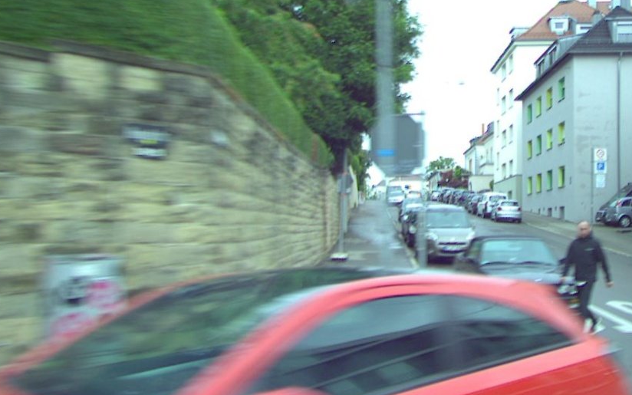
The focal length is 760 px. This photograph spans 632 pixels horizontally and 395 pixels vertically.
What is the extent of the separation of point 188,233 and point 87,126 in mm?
1421

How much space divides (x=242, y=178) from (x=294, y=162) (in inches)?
253

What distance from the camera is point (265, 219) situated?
1165 cm

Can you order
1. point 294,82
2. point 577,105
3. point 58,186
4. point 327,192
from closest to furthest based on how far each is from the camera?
point 58,186 → point 294,82 → point 327,192 → point 577,105

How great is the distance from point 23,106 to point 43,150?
1.36 feet

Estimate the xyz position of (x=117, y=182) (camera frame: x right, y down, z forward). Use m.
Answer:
(-1.91, -0.13, 7.38)

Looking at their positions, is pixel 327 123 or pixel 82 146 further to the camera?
pixel 327 123

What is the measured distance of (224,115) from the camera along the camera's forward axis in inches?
349

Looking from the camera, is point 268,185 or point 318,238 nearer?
point 268,185

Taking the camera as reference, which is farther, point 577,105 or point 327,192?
point 577,105

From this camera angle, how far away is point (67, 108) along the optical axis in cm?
717

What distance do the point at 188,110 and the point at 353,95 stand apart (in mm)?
28209

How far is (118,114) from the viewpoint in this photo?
24.4ft

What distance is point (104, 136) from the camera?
7338mm

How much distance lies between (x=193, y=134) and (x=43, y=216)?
1766 mm

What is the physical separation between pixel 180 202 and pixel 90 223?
0.96 meters

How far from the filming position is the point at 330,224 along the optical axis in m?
27.2

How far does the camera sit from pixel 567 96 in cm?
4937

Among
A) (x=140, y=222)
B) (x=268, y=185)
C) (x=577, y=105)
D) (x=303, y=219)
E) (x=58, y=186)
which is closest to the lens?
(x=58, y=186)

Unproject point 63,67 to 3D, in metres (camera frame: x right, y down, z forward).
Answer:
(-2.35, -1.15, 7.17)

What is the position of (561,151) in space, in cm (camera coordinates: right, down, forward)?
(1635, -293, 5083)

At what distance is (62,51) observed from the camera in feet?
23.6

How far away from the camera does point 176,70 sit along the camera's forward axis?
7892 millimetres
